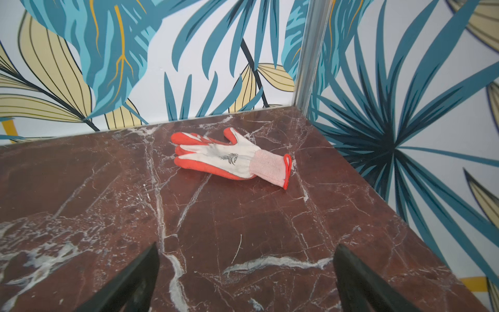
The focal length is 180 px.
Question: camera to the marble distance pls
A rough figure will do. Don't use digits.
Answer: twenty-seven centimetres

Question: Left or right of the gripper: the marble?
Answer: left

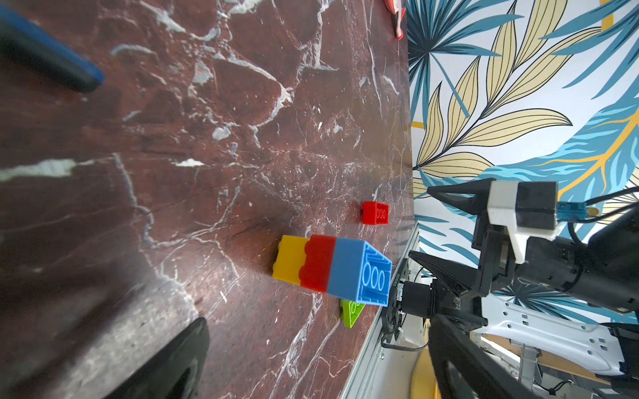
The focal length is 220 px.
Question: camera to the marble distance pls
A rough figure will do. Don't use digits.
Answer: fifteen centimetres

Question: Left or right of the gripper: the small yellow plastic brick @ (x=291, y=255)?
Answer: left

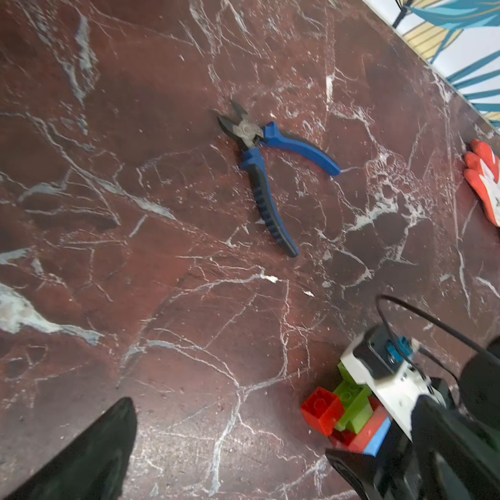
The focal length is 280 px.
Question: camera to the lime-green brick @ (x=353, y=394) distance pls
A rough figure will do. Don't use digits.
Answer: thirty centimetres

Question: Left or right of the gripper: the lime-green brick @ (x=353, y=394)?
Answer: right

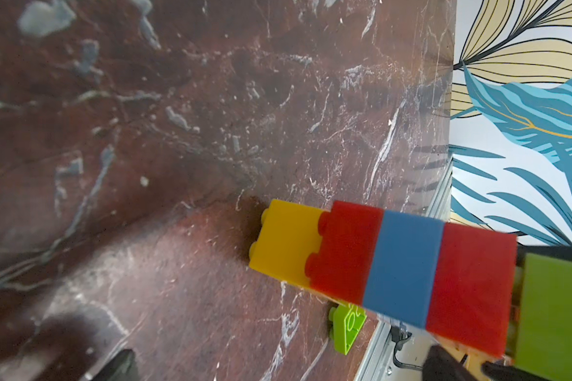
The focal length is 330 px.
Question: camera to the lime-green lego brick @ (x=564, y=296) distance pls
A rough figure will do. Don't use digits.
Answer: nine centimetres

Question: Left or right of the gripper: the lime-green lego brick @ (x=564, y=296)?
Answer: right

